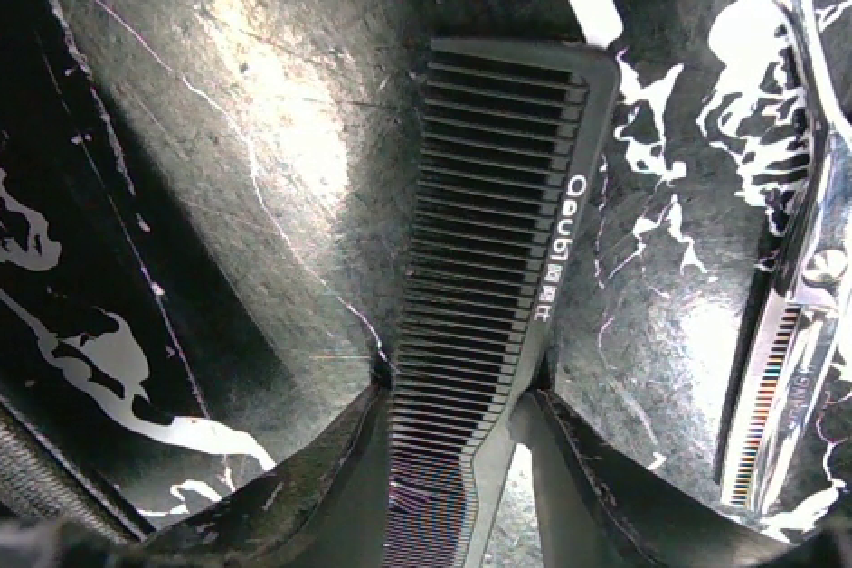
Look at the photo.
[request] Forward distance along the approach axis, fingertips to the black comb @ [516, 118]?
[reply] Approx. 14 millimetres.
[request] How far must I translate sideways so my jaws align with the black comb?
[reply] Right: 9 millimetres.
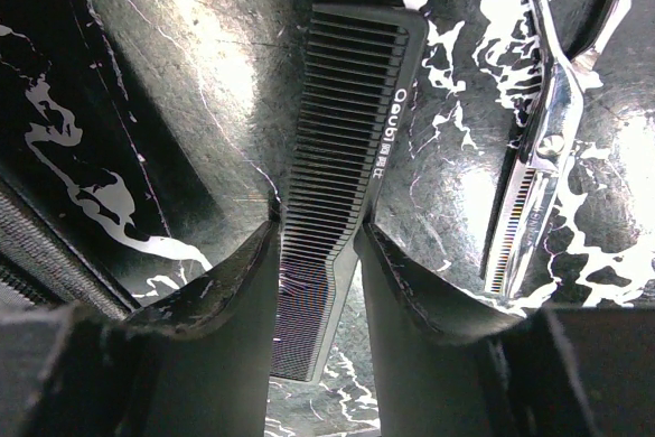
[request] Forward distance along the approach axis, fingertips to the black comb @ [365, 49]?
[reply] Approx. 15 millimetres.
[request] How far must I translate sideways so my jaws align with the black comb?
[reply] Right: 13 millimetres.
